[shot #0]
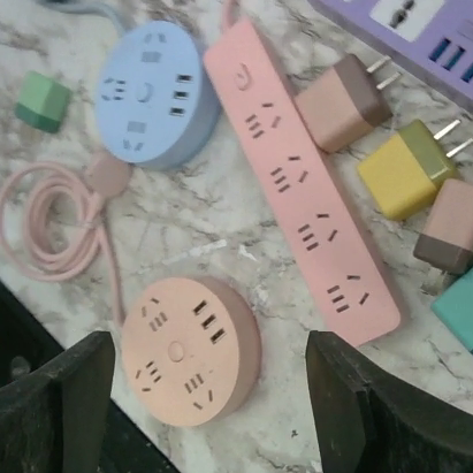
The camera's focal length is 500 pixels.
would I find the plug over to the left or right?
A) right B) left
A
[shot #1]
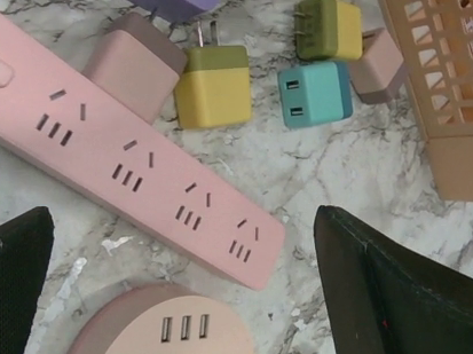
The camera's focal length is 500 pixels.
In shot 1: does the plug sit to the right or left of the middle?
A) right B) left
B
